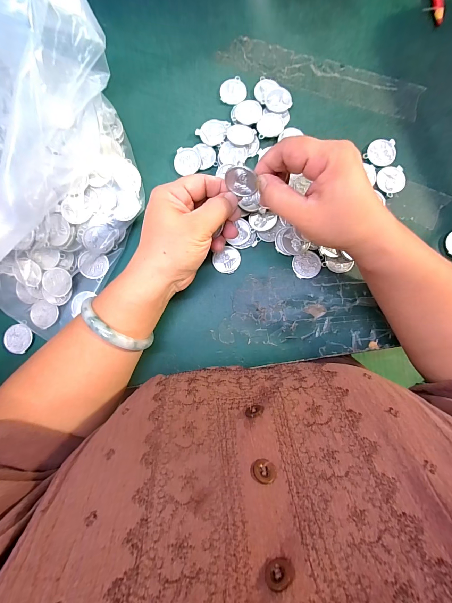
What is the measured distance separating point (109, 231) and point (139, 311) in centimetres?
10.6

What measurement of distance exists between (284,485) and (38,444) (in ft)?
0.59

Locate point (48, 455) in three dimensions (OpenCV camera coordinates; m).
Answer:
(-0.136, 0.118, 0.211)

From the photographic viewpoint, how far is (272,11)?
1.044 ft

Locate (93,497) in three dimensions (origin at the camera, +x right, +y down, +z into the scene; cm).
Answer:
(-7.4, 10.9, 15.3)

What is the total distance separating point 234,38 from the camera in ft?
1.04

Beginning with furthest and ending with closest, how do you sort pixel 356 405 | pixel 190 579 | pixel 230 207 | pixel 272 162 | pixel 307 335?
pixel 307 335, pixel 230 207, pixel 272 162, pixel 356 405, pixel 190 579

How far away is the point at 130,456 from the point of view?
0.555 ft

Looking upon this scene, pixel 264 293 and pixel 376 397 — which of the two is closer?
pixel 376 397

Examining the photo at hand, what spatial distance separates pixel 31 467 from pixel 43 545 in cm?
8.7

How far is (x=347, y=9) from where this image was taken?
12.37 inches

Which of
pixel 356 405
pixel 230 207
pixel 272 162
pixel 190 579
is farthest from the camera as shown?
pixel 230 207

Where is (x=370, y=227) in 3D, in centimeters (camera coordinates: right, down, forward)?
(10.6, -5.4, 20.2)

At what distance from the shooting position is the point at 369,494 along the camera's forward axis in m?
0.15

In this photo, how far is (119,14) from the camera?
0.33 meters

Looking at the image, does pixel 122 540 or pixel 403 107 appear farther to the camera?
pixel 403 107

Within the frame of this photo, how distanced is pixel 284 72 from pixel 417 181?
0.19m

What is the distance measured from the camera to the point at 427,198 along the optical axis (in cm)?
29.2

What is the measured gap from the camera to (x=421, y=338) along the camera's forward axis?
9.26 inches

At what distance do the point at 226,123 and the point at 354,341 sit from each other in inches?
10.69

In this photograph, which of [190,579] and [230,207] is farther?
[230,207]

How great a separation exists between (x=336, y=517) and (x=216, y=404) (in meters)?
0.09

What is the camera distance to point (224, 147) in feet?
0.97
